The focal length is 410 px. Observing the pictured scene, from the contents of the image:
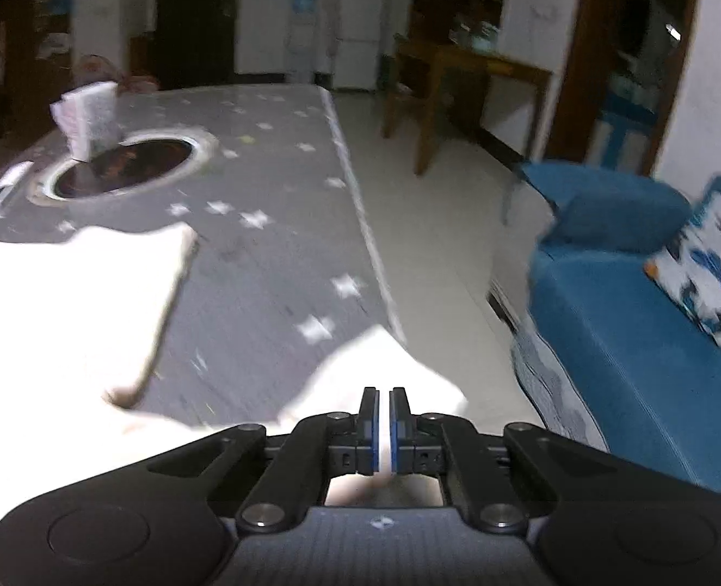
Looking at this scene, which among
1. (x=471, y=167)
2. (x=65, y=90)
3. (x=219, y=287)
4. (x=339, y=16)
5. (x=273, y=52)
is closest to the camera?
(x=219, y=287)

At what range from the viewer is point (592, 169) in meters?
1.072

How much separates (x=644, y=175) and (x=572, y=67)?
0.815 meters

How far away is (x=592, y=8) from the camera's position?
1.523 m

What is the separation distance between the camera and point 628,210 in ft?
3.203

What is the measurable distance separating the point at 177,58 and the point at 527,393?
4.824 metres

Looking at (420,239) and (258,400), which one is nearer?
(258,400)

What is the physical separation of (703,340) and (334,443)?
1.142m

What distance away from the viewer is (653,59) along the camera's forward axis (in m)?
2.302

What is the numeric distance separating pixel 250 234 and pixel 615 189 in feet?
3.516

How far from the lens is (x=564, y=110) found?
6.376 feet

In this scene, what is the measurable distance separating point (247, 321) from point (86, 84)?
4.340 m

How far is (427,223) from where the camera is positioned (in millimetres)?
1819

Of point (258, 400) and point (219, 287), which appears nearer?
point (258, 400)

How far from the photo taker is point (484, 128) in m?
2.825

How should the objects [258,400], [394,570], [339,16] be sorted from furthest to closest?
[339,16] → [258,400] → [394,570]

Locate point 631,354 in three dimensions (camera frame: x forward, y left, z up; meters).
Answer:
(0.731, -0.588, -0.133)

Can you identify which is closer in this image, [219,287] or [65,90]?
[219,287]

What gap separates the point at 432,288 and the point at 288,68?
12.919 feet

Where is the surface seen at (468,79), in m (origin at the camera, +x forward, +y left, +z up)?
(2.782, -0.826, 1.686)

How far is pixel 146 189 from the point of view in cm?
43.5

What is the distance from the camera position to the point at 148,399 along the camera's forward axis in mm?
213

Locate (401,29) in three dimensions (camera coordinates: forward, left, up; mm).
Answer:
(4017, -440, 3102)
